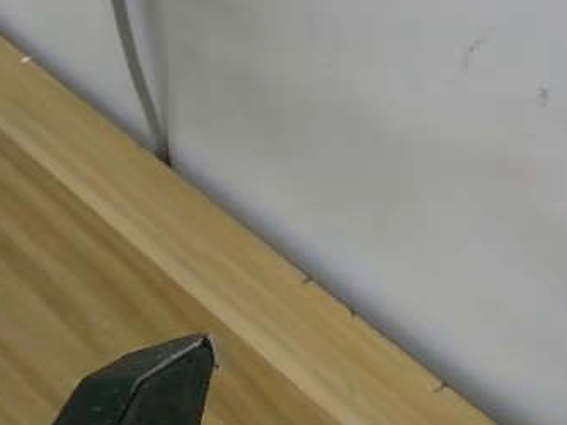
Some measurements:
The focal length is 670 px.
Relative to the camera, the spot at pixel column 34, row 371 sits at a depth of 34.5 cm.
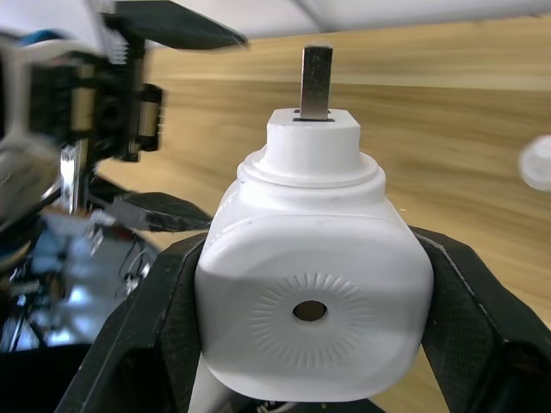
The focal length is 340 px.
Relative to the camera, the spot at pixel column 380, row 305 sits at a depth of 7.5 cm.
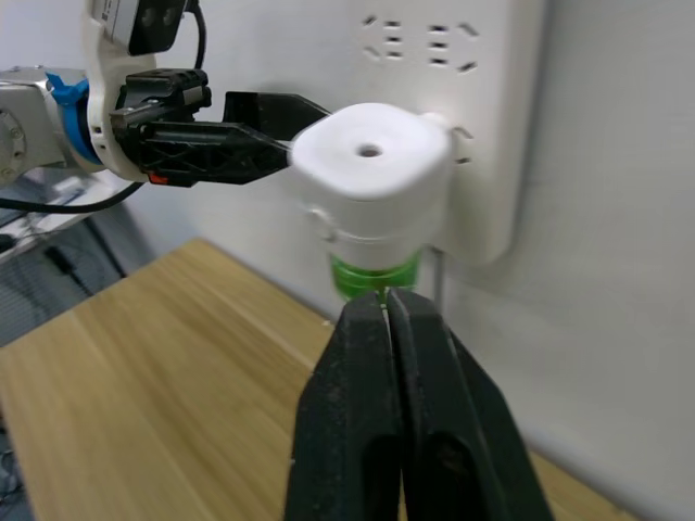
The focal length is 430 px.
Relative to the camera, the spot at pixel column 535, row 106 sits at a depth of 18.7 cm.
